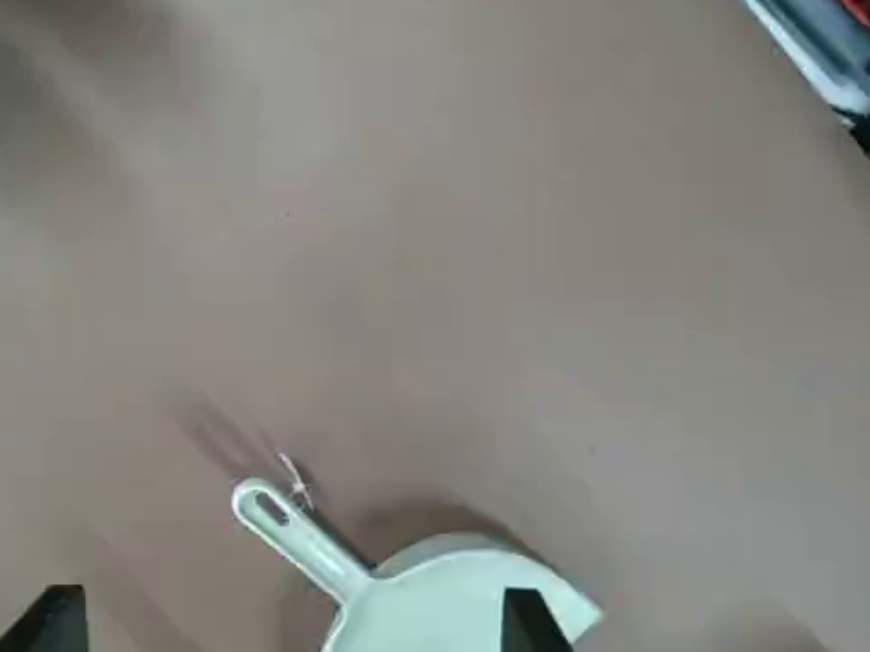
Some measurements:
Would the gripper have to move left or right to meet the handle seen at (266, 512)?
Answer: left
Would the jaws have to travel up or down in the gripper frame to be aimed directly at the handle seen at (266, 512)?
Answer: down
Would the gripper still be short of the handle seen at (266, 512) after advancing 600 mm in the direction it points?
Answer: no
